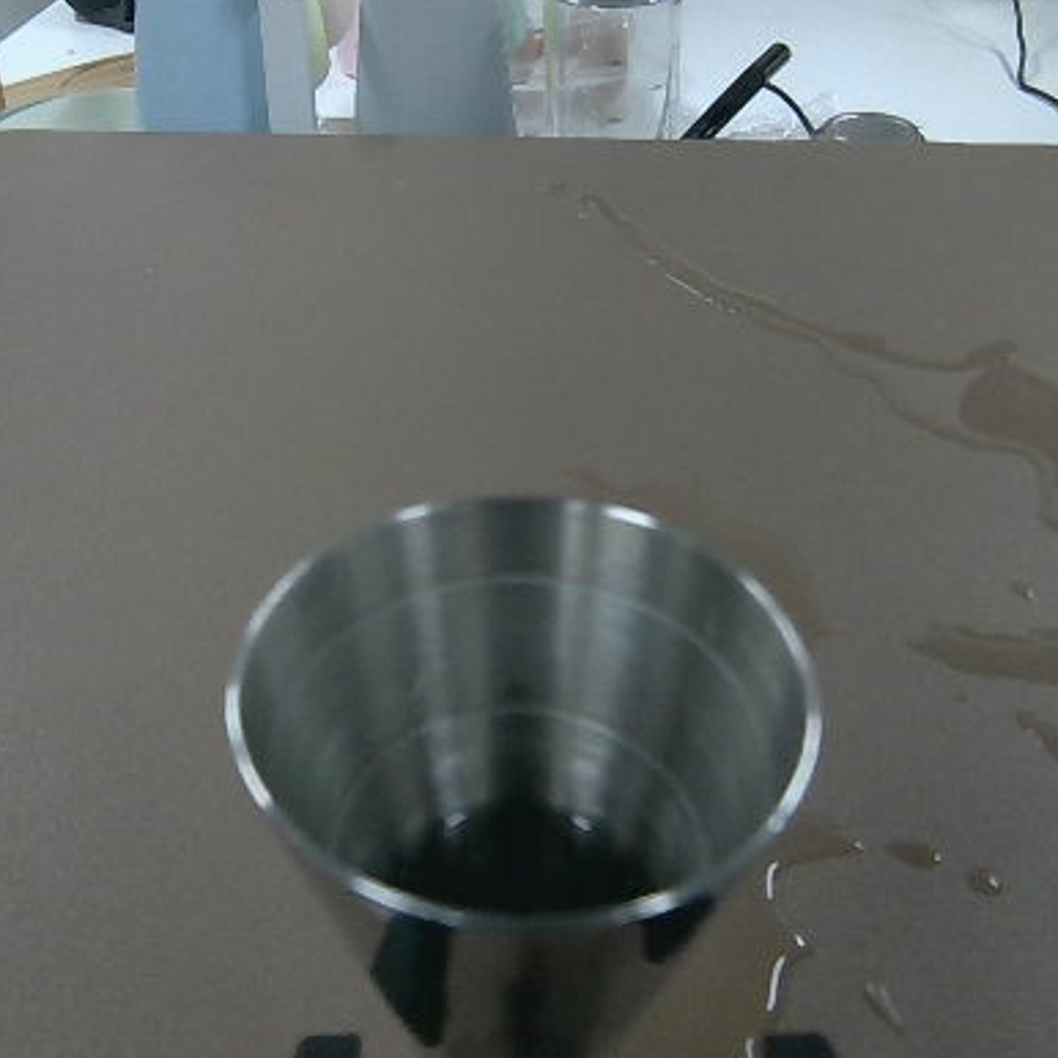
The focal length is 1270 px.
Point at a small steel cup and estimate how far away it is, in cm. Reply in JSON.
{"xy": [524, 744], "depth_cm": 12.9}
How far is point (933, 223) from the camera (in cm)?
43.7
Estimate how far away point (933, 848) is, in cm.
22.5
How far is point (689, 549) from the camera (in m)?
0.12
